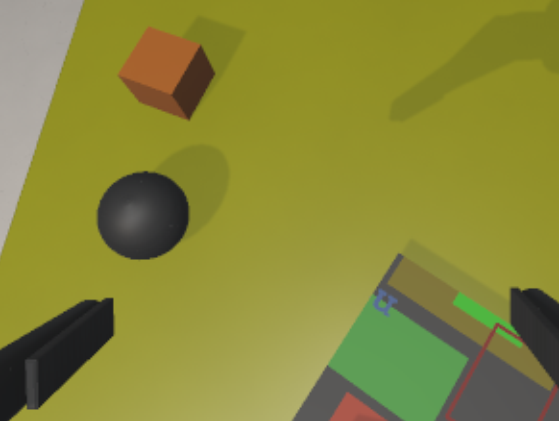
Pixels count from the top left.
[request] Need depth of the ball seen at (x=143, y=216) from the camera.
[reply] 11.4 inches
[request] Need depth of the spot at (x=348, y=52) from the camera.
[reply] 13.5 inches
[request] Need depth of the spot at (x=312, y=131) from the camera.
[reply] 13.1 inches
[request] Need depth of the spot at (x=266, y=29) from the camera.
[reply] 14.0 inches
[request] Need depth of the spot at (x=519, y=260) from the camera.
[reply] 11.7 inches
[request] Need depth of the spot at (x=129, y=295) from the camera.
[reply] 12.7 inches
